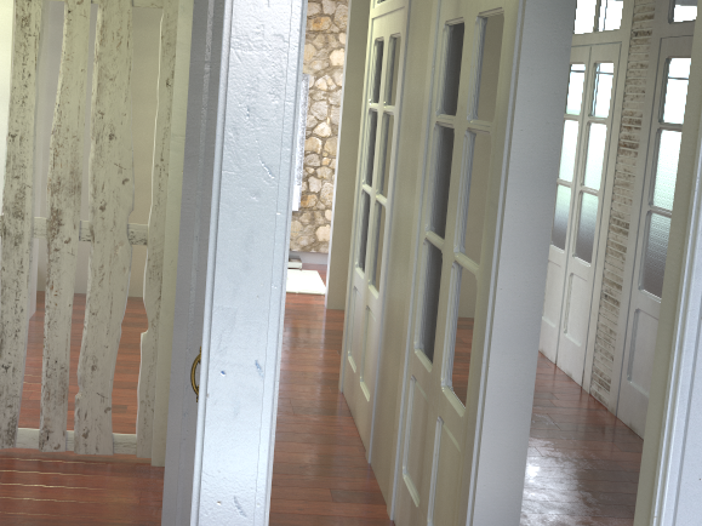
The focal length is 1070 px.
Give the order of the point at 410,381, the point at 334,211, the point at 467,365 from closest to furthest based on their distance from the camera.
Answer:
the point at 410,381
the point at 467,365
the point at 334,211

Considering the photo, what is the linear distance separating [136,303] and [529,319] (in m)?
5.27

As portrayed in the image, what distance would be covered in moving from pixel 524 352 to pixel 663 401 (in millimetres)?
1152

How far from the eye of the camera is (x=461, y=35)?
13.5 feet

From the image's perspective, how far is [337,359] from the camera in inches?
269

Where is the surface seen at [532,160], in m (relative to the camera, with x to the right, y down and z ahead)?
(0.50, -0.28, 3.01)

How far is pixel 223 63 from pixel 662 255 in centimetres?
439

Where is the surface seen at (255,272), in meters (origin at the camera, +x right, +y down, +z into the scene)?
(-0.16, 0.01, 1.75)

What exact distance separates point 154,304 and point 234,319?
9.66ft

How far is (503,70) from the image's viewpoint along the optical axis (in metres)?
3.08

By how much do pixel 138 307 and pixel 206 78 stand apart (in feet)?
16.9

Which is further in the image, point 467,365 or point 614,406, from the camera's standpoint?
point 467,365

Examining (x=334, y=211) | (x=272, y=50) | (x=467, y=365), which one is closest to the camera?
(x=272, y=50)

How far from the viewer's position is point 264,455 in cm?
182

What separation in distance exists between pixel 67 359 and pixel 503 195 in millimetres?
2375

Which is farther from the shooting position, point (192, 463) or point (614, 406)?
point (614, 406)

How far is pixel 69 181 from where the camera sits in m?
4.49

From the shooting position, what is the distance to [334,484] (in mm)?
4715

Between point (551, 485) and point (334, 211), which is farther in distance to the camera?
point (334, 211)

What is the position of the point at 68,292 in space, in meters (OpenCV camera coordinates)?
(-1.22, 0.13, 4.58)

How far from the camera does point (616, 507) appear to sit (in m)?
4.80

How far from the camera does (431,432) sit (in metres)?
3.79

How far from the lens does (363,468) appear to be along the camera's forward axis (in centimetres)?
494
